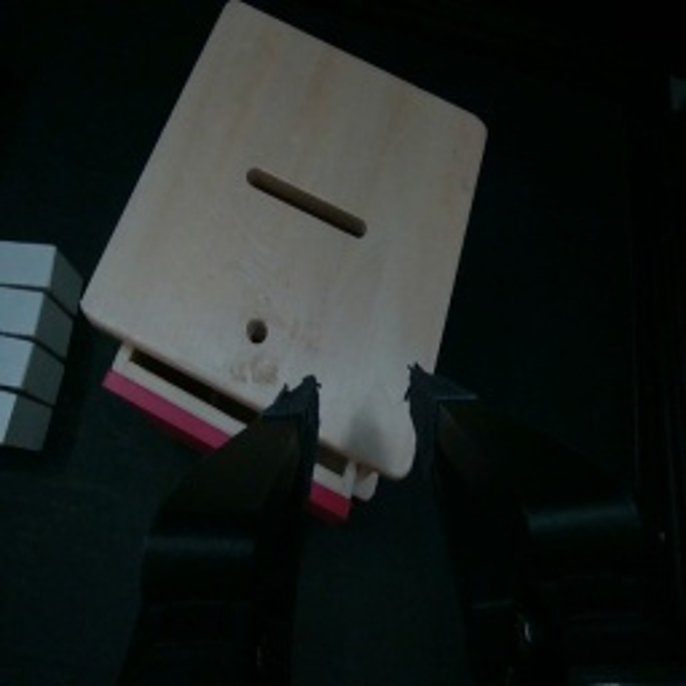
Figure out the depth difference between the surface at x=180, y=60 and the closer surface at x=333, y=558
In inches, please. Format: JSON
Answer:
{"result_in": 3.1}
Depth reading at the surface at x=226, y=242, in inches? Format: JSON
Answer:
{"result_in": 7.2}
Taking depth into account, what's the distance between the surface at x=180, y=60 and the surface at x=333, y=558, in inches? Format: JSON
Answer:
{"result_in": 12.0}
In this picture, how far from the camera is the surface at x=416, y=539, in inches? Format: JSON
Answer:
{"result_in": 10.3}
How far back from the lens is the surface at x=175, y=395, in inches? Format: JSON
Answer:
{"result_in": 6.9}
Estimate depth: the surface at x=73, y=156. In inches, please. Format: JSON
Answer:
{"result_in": 12.0}
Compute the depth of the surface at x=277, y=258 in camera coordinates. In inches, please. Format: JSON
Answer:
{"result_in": 7.2}
